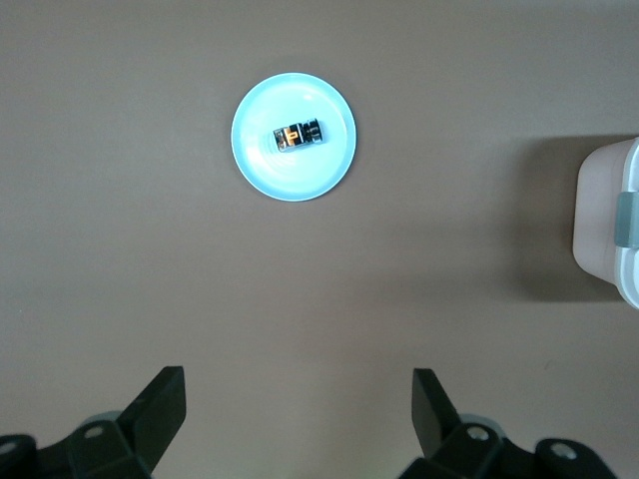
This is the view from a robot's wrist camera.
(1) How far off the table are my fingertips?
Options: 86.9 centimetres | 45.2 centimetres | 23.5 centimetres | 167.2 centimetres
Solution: 45.2 centimetres
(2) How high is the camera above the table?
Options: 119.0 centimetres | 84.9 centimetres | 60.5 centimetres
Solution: 60.5 centimetres
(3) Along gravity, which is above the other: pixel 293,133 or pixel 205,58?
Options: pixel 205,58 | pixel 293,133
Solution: pixel 293,133
